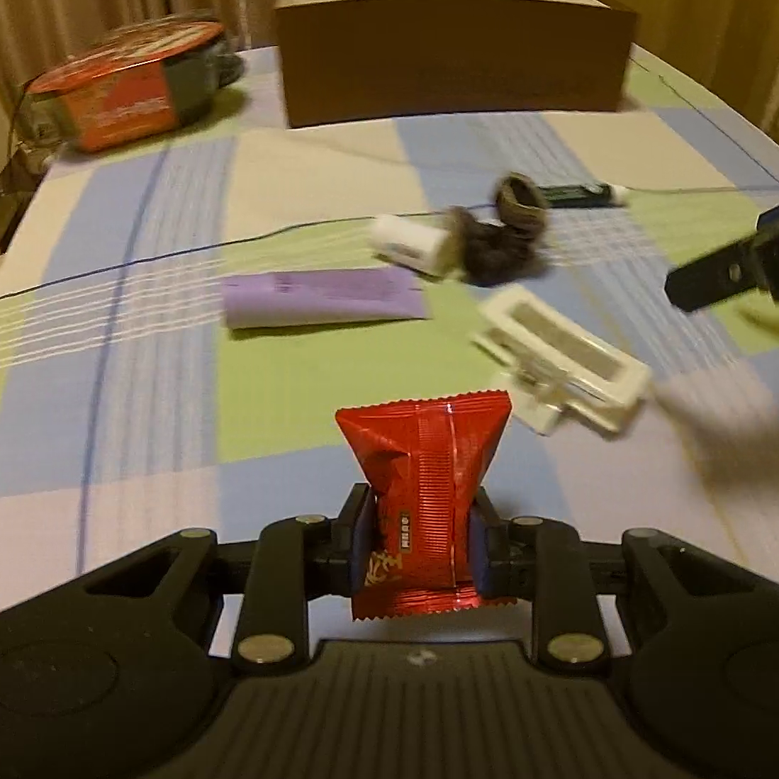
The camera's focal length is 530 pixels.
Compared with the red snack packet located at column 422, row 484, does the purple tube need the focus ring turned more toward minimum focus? No.
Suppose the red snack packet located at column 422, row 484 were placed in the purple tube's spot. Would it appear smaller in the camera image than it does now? Yes.
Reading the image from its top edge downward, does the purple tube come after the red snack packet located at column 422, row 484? No.
